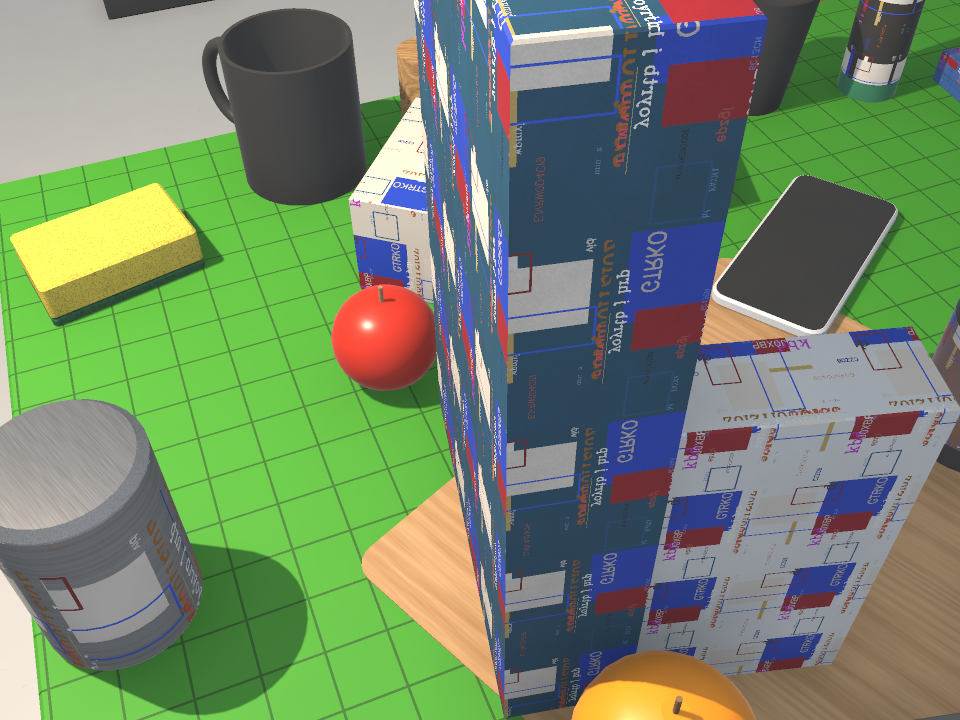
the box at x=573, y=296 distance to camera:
26cm
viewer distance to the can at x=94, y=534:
38cm
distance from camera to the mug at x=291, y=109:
64cm
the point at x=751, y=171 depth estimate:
71cm
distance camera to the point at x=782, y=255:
64cm
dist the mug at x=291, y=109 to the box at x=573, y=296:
43cm
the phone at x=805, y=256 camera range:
63cm
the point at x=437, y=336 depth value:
51cm
